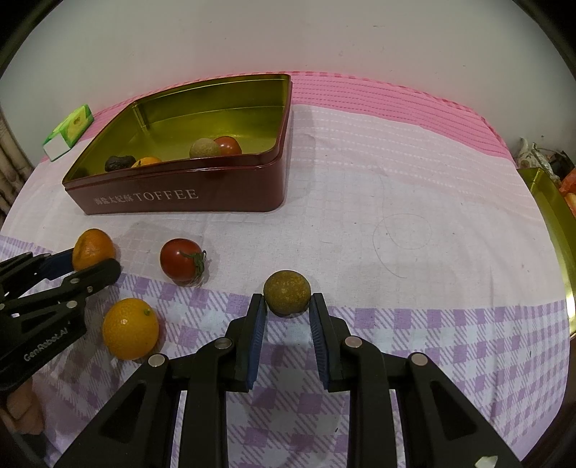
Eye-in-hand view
Would pushing the cherry tomato at pixel [183, 259] toward the small oval orange fruit at pixel [94, 246] send it rightward in this image?
no

If a caption for this image read 'the dark fruit at pixel [115, 163] is on the right, the small round fruit at pixel [287, 289] is on the left', would the caption contain an error?
yes

If this photo were flipped upside down, would the small round fruit at pixel [287, 289] appear above the dark fruit at pixel [115, 163]?
yes

Suppose the small oval orange fruit at pixel [94, 246] and the small round fruit at pixel [287, 289] trade spots. Would the small oval orange fruit at pixel [94, 246] then be the one farther left in the image?
no

If the small round fruit at pixel [287, 289] were put where the dark fruit at pixel [115, 163] is and the dark fruit at pixel [115, 163] where the small round fruit at pixel [287, 289] is, would the dark fruit at pixel [115, 163] be moving toward the camera?
yes

